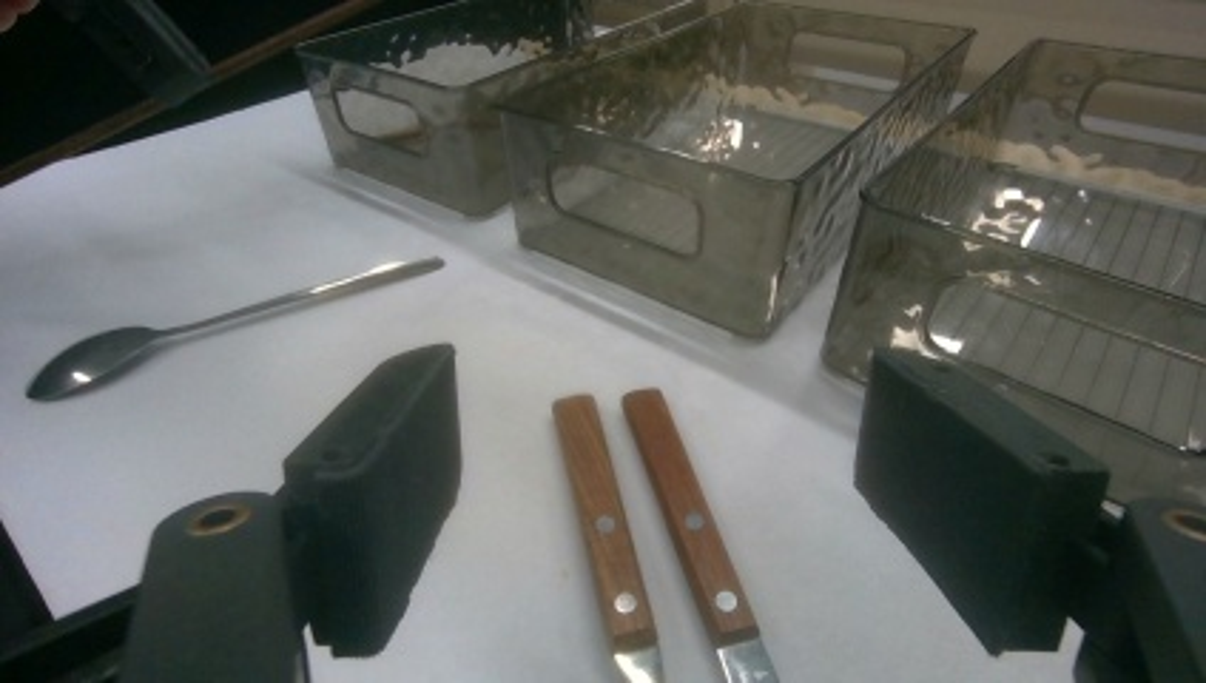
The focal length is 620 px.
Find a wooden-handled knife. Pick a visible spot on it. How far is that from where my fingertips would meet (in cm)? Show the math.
Where the fingertips would meet: pixel (651, 377), depth: about 11.2 cm
Wooden-handled knife: pixel (721, 604), depth: about 17.2 cm
Ahead = object depth - fingertip depth = 17.2 - 11.2 = 6.0 cm
Right of the fingertips: about 2.4 cm
Down from the fingertips: about 6.7 cm
Straight-line distance = sqrt(ahead^2 + right^2 + down^2) = sqrt(6.0^2 + 2.4^2 + 6.7^2) = 9.3 cm
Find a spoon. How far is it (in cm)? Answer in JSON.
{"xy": [106, 351], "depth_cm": 27.0}
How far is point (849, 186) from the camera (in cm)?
27.6
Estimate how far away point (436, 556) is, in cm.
19.8
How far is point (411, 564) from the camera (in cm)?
7.7
